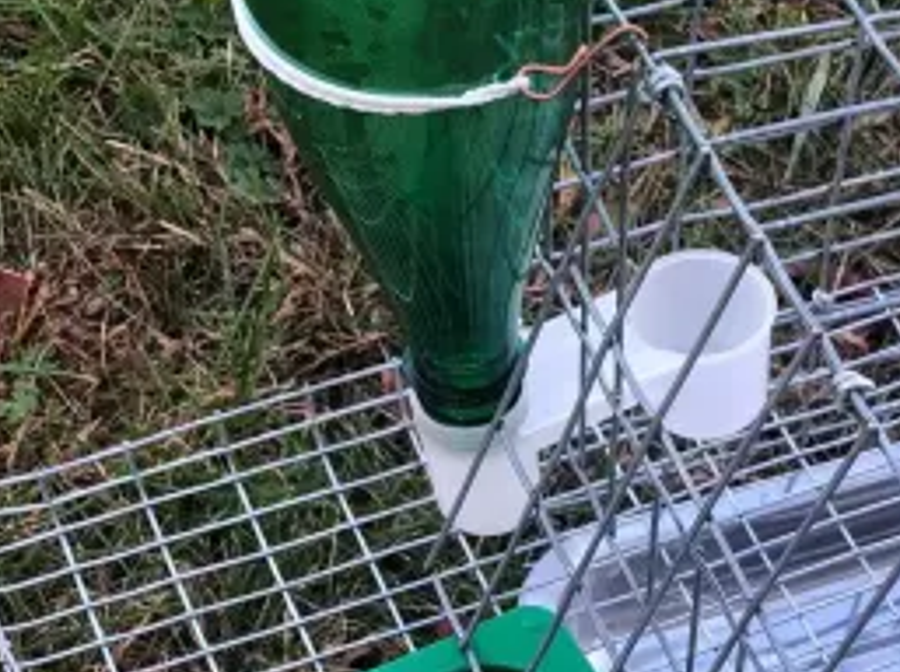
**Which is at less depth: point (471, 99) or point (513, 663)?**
Point (471, 99) is the nearer one.

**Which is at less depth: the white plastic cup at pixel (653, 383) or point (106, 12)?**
The white plastic cup at pixel (653, 383) is the nearer one.

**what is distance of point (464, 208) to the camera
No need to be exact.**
Approximately 0.80 m.

